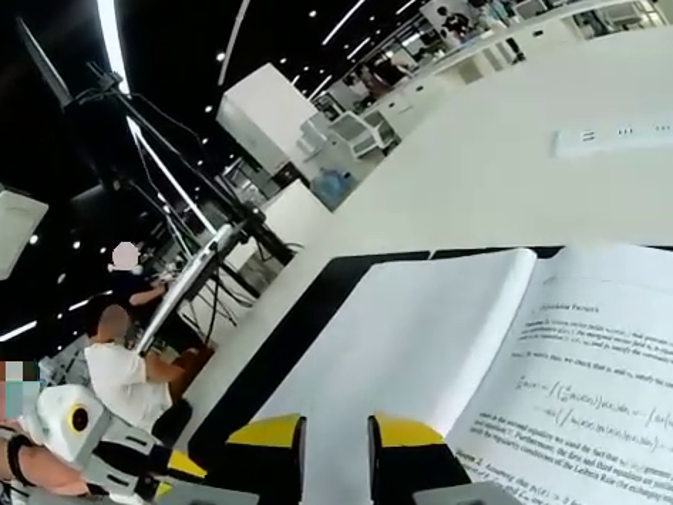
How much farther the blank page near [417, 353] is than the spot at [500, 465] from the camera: 8.4 centimeters.
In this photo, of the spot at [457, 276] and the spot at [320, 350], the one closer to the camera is the spot at [457, 276].
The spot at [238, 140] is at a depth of 455.0 centimeters.
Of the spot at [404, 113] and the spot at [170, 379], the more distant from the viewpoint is the spot at [404, 113].
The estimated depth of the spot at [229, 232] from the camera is 48.4 centimeters.
